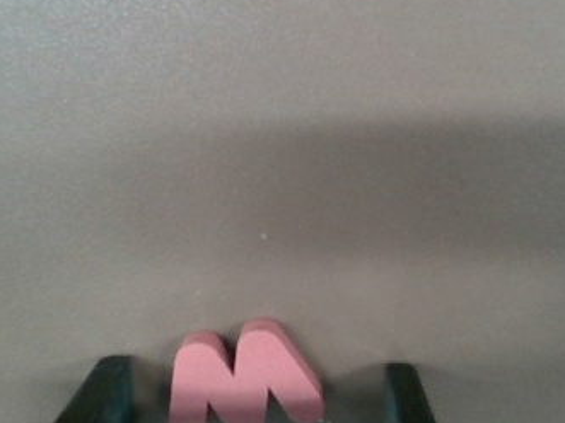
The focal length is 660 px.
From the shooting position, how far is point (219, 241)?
15.0 cm

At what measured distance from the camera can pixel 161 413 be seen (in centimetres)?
16.0

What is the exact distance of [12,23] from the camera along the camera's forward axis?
0.464ft

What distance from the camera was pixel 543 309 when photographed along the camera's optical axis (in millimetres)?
150

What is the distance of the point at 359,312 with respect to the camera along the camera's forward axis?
152 mm

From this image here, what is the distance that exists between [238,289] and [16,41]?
7.3cm

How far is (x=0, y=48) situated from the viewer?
5.62 inches

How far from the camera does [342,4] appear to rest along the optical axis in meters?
0.137

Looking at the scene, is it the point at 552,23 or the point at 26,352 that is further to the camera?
the point at 26,352

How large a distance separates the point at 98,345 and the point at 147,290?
0.059 feet

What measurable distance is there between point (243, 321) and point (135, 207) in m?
0.036

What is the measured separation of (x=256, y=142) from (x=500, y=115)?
0.053 meters

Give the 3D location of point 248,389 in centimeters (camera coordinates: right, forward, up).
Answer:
(-0.8, 15.2, -4.0)

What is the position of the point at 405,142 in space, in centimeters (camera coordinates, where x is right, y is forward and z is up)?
(2.7, 14.3, 1.5)

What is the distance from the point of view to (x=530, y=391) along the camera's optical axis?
15.4 cm

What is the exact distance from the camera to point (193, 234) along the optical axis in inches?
5.89

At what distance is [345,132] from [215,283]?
0.045 metres

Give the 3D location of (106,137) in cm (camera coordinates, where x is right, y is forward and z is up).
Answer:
(-3.9, 14.6, 1.7)

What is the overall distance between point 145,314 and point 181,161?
3.7 centimetres
